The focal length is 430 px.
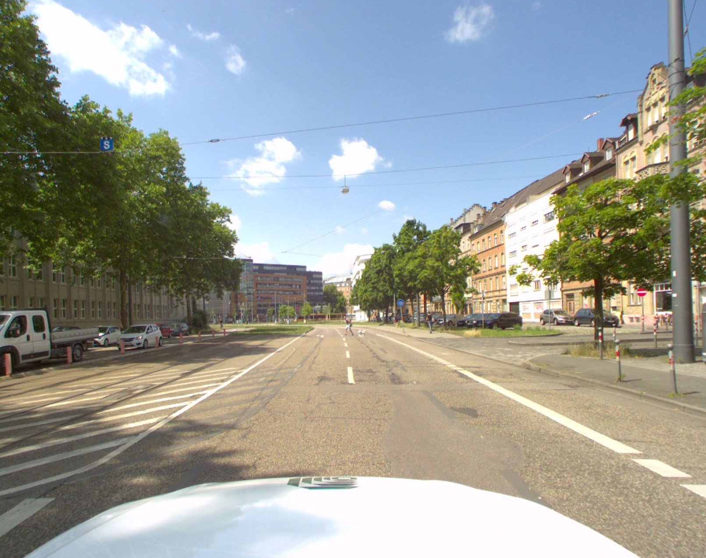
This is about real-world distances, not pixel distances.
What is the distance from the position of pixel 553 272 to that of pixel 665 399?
7465 millimetres

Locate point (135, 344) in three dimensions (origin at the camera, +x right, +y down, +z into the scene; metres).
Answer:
(-12.61, 3.72, 23.25)

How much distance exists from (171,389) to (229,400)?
2.46 metres

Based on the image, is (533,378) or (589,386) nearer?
(589,386)

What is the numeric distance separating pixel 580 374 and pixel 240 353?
14.2 m

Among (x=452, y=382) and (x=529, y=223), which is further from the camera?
(x=529, y=223)

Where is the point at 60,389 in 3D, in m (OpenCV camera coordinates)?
(-7.19, 2.66, 9.60)

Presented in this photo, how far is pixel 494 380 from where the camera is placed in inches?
415

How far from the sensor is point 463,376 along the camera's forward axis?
11.3 meters

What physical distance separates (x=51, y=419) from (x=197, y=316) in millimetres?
63975

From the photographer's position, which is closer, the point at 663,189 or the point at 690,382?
the point at 690,382

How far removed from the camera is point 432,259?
119ft

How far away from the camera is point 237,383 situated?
10.0m

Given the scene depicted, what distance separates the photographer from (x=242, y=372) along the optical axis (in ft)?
39.6

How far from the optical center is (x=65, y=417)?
6.50 meters

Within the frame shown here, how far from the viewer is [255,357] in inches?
661

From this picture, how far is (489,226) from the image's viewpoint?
70770 mm

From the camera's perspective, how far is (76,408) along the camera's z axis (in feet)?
24.0

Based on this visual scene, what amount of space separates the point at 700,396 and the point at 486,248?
65919mm

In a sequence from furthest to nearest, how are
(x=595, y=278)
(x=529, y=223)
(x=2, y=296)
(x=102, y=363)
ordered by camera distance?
(x=529, y=223) > (x=2, y=296) > (x=102, y=363) > (x=595, y=278)

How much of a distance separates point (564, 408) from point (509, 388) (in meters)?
2.14

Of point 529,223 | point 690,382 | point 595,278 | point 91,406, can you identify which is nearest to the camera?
point 91,406

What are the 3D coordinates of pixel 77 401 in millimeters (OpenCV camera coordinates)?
(-5654, 2466, 8031)
